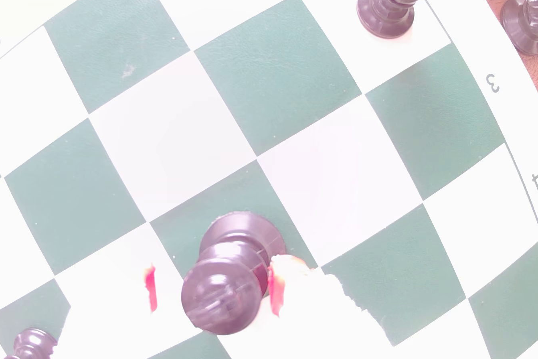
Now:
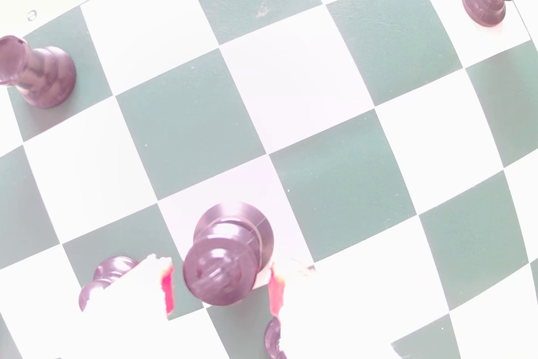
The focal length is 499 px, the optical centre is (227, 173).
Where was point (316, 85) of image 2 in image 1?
[189, 142]
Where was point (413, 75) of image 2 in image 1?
[299, 113]
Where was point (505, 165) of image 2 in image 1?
[424, 197]
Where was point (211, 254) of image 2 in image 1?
moved
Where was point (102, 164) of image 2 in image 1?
[2, 244]
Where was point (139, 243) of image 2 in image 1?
[46, 316]
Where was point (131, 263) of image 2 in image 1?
[42, 337]
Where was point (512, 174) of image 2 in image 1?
[435, 206]
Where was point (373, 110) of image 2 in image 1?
[255, 161]
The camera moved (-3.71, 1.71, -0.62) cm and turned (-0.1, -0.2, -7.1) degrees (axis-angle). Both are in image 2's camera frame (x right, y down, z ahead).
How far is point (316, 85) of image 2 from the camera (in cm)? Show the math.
In image 1: (189, 142)
Lens distortion: small
Corrected for the turn = (189, 142) rotated by (0.1, 0.2, 7.1) degrees = (195, 137)
Shift in x = 195 - 316 = -121 px
Pixels from centre = 195 - 227 = -32 px
Depth = (focal length × move right - pixels from centre × move ahead) / shift = (499 × (-3.71) - (-32) × (-0.62)) / (-121) = (-1851.29 - 19.84) / (-121) = -1871.13 / (-121) = 15.5 cm
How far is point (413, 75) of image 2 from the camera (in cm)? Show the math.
In image 1: (299, 113)
Lens distortion: too large to triangulate
Estimated depth ≈ 14.9 cm
